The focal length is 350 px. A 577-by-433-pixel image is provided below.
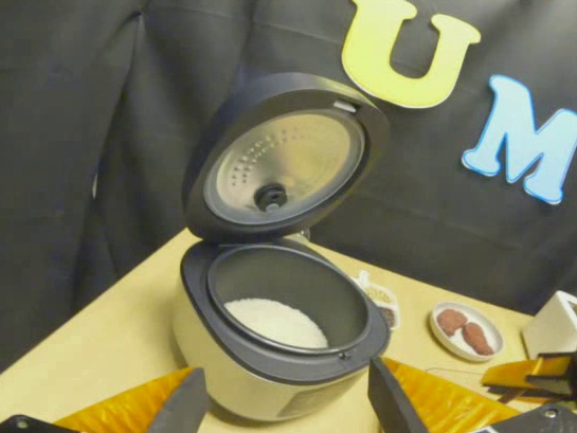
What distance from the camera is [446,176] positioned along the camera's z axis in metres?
0.899

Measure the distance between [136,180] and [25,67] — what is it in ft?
1.857

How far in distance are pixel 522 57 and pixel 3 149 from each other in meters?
1.420

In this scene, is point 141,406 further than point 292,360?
No

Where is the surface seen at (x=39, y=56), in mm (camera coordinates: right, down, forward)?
(-580, -418, 542)

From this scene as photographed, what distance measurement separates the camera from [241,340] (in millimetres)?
349

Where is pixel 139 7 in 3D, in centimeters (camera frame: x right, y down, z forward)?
(-44.3, -70.0, 75.0)

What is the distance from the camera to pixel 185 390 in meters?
0.119

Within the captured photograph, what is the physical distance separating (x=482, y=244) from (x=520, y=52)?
0.699m

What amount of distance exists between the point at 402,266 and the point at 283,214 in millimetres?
649

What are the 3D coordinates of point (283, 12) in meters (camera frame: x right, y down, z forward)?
(-0.014, -0.657, 0.797)

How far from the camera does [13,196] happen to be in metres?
0.631

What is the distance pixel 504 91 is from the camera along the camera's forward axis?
2.547ft

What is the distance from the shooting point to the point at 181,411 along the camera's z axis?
10.9 centimetres

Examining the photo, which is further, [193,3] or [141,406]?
[193,3]

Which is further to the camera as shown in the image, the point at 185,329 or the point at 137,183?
the point at 137,183

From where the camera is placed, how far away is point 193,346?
15.27 inches

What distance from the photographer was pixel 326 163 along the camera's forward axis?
1.571 feet

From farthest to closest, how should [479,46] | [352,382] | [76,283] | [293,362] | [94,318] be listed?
[76,283]
[479,46]
[94,318]
[352,382]
[293,362]

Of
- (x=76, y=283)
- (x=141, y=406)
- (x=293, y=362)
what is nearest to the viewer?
(x=141, y=406)

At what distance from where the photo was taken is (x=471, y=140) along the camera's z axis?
2.790ft

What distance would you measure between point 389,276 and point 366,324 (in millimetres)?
549

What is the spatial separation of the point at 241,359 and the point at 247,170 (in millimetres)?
258
